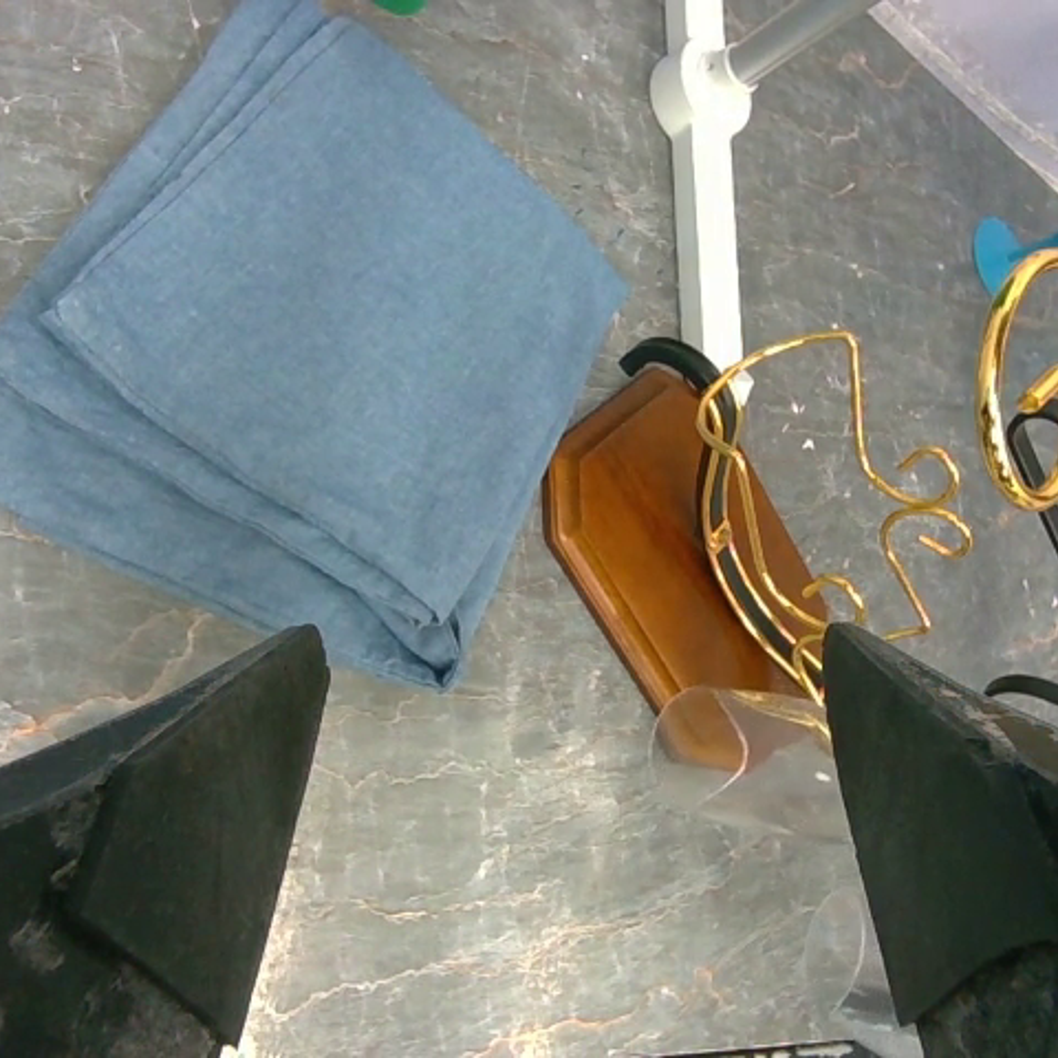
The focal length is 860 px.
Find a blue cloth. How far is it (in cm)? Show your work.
Pixel: (283, 384)
Endpoints: (80, 219), (549, 449)
Size in pixels = √((549 - 80)² + (449 - 219)²) = 522 px
True size ≈ 20.3 cm
Distance = focal length × true size / size in pixels = 860 × 20.3 / 522 = 33.4 cm
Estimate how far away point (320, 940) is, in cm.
33.9
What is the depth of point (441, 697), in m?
0.379
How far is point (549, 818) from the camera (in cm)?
40.5
